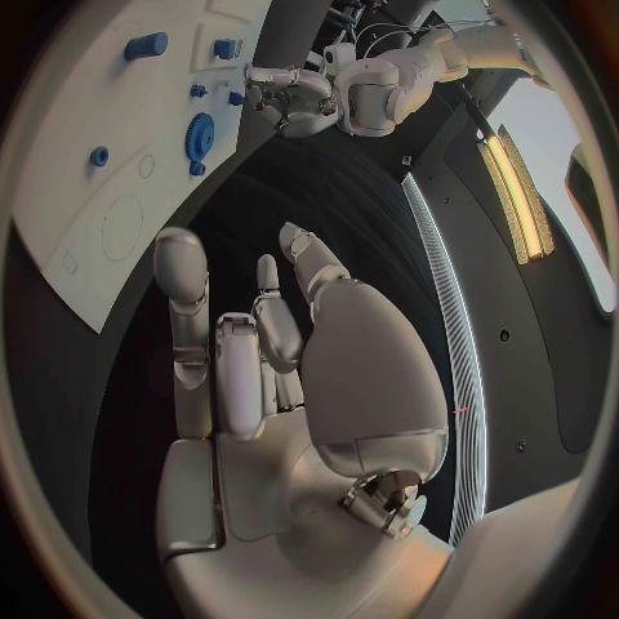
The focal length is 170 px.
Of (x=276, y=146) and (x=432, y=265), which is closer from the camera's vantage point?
(x=276, y=146)

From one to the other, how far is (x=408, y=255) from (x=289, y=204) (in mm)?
1099

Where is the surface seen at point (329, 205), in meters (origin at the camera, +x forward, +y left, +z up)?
(1.065, -0.162, 0.554)

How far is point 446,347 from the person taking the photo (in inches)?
43.80

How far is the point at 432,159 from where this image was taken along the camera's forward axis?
1884 millimetres

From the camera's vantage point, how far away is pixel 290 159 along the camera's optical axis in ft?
3.630

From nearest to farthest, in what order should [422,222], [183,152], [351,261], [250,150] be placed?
[183,152] → [250,150] → [351,261] → [422,222]

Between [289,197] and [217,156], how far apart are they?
698mm

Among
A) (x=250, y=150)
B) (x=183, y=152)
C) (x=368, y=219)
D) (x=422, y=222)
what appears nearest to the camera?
(x=183, y=152)

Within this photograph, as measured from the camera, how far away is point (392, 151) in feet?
7.168

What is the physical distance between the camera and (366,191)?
1.482 meters

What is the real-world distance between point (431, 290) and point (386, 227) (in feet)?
2.030

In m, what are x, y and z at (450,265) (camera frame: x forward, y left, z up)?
(1.281, -1.376, 0.343)

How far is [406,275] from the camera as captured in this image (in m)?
1.205

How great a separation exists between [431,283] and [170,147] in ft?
6.107

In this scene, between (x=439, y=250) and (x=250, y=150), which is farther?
(x=439, y=250)

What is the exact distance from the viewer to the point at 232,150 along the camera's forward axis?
31.0cm

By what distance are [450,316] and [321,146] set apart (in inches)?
70.03

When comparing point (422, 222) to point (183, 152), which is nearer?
point (183, 152)

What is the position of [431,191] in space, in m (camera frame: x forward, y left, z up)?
(1.781, -1.715, 1.292)

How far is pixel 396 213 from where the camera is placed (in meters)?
1.638

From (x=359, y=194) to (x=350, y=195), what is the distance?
0.168 meters

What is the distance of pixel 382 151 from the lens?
220.9cm
